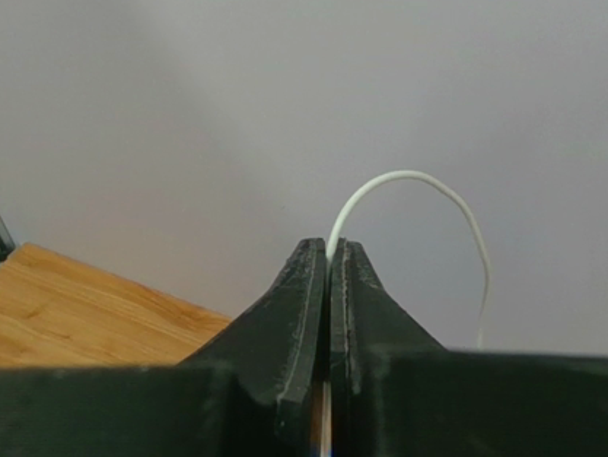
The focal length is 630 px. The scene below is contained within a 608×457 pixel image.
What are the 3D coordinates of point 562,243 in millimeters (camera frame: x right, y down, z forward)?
(182, 10, 436)

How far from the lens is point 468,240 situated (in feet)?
1.554

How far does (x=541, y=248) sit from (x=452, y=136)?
10.8cm

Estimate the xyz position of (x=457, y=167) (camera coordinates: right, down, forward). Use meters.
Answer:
(0.107, -0.043, 0.433)

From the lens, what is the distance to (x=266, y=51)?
17.32 inches

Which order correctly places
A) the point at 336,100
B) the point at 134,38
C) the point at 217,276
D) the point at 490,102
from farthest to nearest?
the point at 217,276 > the point at 134,38 > the point at 336,100 > the point at 490,102

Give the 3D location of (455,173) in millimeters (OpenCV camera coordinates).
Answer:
(107, -39, 437)

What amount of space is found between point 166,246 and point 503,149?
0.393 metres

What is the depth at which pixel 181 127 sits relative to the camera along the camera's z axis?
53.7 centimetres

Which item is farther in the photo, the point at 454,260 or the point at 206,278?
the point at 206,278

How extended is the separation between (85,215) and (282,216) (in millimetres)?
275

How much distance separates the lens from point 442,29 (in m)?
0.369

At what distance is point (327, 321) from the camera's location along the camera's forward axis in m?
0.099

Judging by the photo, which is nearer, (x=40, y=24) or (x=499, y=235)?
(x=499, y=235)

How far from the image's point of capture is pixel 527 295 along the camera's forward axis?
486 mm

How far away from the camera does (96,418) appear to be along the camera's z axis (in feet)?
0.110

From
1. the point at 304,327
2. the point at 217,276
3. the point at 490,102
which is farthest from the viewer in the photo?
the point at 217,276

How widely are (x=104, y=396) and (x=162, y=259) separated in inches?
26.78

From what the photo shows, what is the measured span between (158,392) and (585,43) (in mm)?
362

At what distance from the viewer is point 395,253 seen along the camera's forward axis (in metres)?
0.522

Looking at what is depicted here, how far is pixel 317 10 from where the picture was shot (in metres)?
0.400

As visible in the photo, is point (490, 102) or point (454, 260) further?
point (454, 260)

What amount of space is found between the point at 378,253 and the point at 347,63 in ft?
0.587
